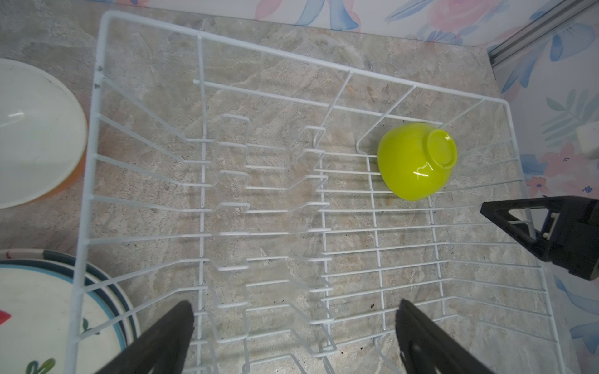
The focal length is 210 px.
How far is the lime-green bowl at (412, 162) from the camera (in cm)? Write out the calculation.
True size: about 9.5 cm
Edges: (405, 124), (431, 194)
Size in pixels = sqrt((431 - 405)^2 + (194 - 124)^2) = 75 px
Depth = focal length * true size / size in pixels = 210 * 9.5 / 75 = 26.6 cm
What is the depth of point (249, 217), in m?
0.269
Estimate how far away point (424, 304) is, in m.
0.331
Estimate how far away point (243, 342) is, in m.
0.245
